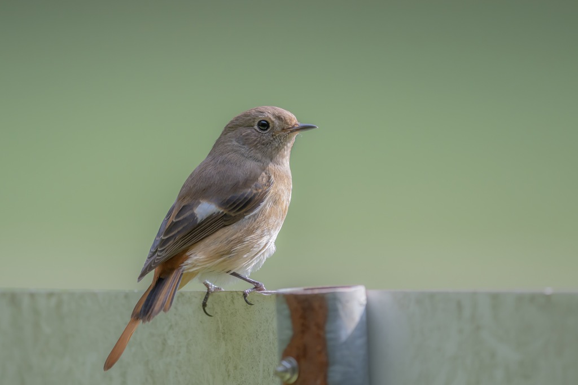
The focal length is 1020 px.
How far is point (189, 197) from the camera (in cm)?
44.8
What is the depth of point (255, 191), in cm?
44.9
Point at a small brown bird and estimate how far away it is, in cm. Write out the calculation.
Location: (222, 215)
Opposite edges: (109, 367), (291, 114)
Size in the image = √((291 - 109)² + (367 - 114)²) = 312 px
Real size ≈ 13.7 cm
Distance = focal length · real size / size in the image = 1020 · 13.7 / 312 = 44.8 cm
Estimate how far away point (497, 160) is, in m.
0.595
